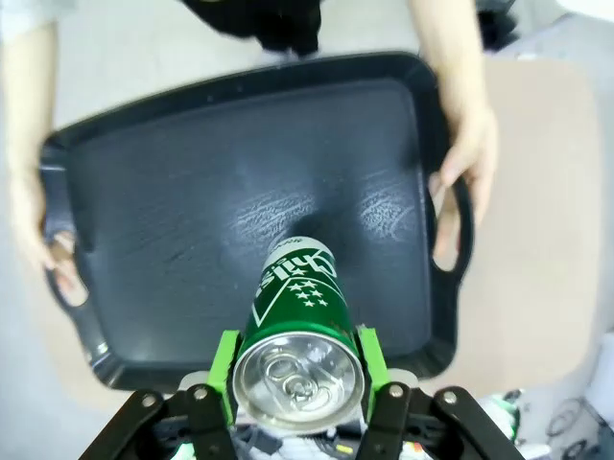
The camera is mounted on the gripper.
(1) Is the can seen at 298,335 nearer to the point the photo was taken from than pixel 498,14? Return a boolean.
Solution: True
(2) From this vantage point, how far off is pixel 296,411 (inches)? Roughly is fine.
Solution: I'd say 5 inches.
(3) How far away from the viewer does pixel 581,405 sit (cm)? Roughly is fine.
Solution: About 154 centimetres from the camera.
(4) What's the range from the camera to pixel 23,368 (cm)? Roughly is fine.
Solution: Its depth is about 185 centimetres.
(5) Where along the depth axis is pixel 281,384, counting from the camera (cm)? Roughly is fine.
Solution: The depth is 11 centimetres.
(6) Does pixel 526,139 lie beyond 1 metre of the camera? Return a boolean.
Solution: False
